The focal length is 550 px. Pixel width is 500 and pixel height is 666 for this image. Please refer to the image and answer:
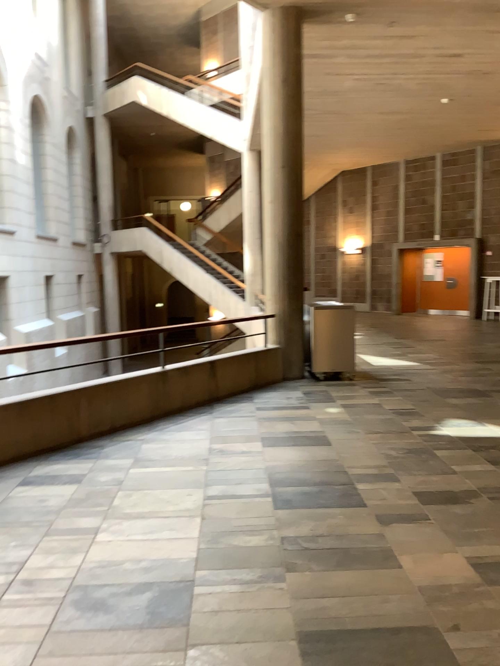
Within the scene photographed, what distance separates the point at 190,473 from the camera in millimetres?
4121

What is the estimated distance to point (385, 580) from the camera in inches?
105

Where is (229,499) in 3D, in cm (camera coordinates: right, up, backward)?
(-13, -114, -363)

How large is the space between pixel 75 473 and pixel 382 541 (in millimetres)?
2321

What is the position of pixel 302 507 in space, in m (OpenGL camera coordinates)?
(0.33, -1.14, -3.49)

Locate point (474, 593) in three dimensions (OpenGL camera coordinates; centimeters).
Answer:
(103, -123, -254)

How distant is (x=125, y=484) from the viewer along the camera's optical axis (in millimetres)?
3943

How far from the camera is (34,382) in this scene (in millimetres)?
4770

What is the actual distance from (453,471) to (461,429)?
3.32 feet

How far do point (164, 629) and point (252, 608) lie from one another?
397 mm

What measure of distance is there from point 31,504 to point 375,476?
92.9 inches

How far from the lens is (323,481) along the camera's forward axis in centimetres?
390

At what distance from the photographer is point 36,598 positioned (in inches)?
102

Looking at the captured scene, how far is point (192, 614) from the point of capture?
2.45 metres

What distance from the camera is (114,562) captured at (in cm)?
290

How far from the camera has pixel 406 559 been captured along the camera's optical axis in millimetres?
2840
